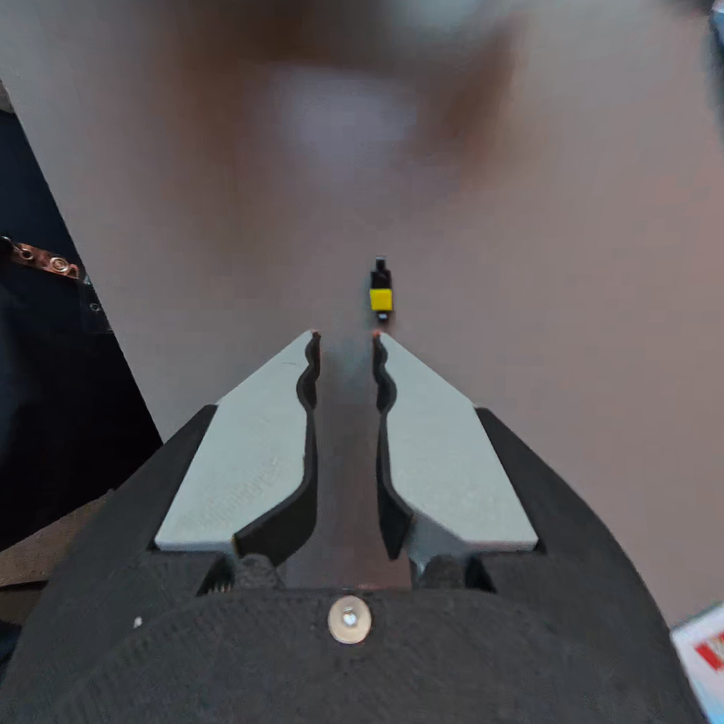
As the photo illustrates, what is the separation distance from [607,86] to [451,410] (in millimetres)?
137

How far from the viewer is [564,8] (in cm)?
13.6

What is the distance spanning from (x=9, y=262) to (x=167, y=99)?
143 mm

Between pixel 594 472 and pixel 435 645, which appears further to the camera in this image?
pixel 594 472

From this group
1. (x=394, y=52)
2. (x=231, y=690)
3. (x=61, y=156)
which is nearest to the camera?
(x=231, y=690)

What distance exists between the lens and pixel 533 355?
15.3cm

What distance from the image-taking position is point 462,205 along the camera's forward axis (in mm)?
150

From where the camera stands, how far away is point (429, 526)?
0.218 ft

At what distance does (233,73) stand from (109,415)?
0.788 ft

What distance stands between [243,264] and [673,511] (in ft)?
0.693

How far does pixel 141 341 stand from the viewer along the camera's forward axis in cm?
17.8

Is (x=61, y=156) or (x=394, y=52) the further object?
(x=61, y=156)

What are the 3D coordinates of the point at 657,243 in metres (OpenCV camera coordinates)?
(0.110, -0.044, 0.142)

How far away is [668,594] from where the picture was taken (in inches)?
6.19

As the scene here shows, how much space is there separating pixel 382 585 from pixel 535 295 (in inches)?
5.97

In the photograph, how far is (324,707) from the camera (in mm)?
41

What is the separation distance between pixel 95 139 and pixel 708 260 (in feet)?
0.861

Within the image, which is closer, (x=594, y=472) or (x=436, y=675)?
(x=436, y=675)

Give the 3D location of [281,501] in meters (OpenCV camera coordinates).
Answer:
(-0.016, 0.027, 0.068)

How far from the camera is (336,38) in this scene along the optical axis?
14.8 centimetres

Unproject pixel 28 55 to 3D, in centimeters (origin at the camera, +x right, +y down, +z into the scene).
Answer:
(-15.6, -14.2, 16.7)

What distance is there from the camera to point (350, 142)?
0.500ft

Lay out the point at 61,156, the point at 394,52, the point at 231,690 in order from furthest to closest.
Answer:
the point at 61,156
the point at 394,52
the point at 231,690
